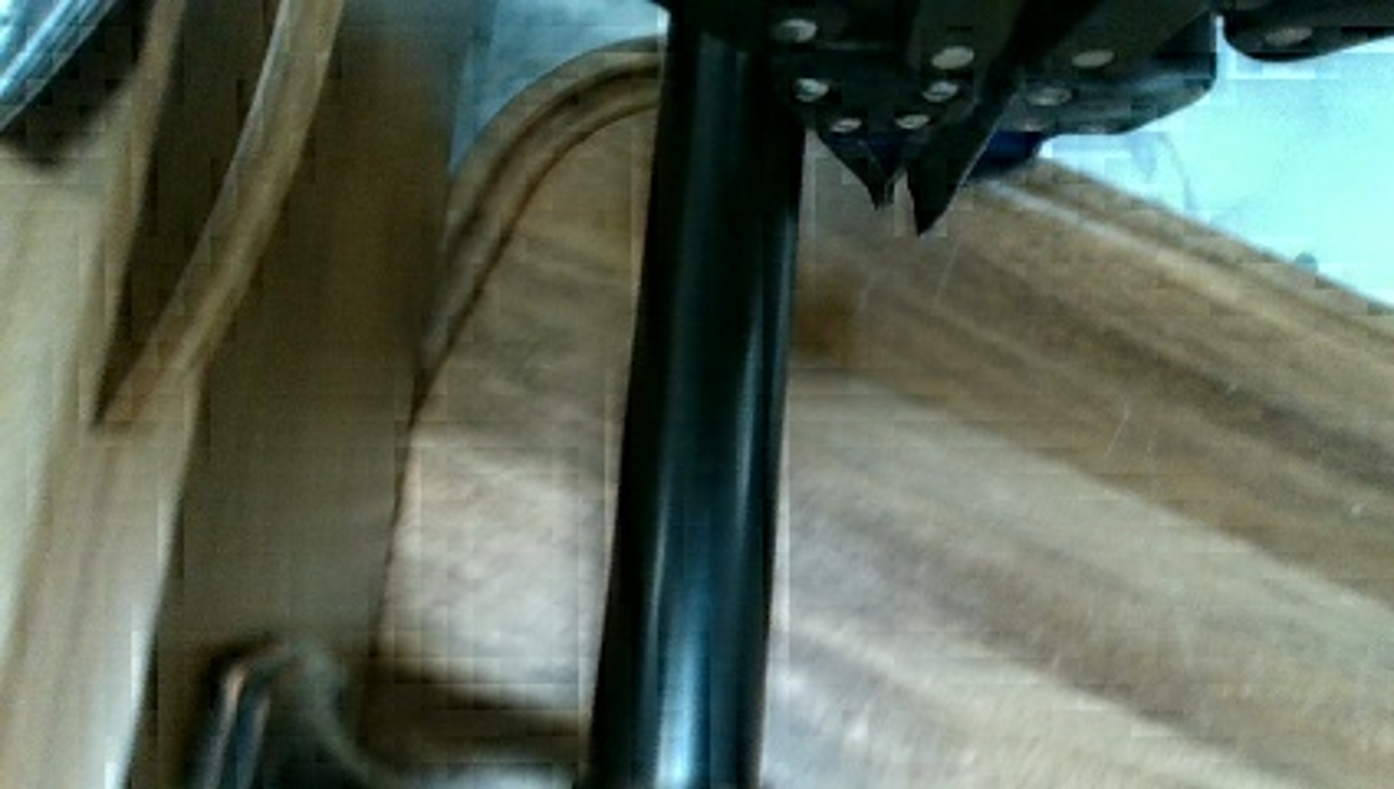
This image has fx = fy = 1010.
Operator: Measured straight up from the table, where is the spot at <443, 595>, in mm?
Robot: 0
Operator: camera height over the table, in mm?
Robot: 197
